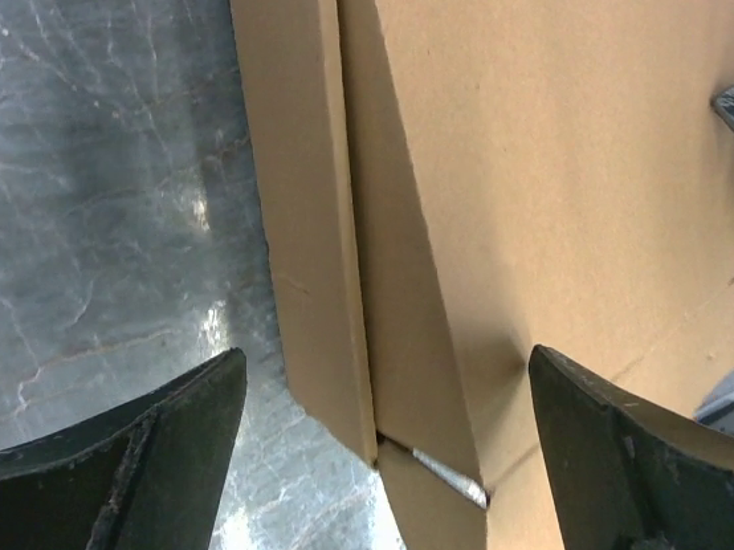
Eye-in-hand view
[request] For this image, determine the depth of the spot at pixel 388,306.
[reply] Maybe 14.7 cm.
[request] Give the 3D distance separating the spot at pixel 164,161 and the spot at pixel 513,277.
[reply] approx 12.0 cm
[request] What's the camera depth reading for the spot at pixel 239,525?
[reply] It's roughly 21.9 cm from the lens.
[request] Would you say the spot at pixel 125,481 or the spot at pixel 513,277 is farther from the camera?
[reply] My answer is the spot at pixel 513,277.
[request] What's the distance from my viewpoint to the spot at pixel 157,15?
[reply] 16.8 cm, roughly.
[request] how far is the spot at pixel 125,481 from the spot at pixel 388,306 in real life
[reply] They're about 8.2 cm apart.
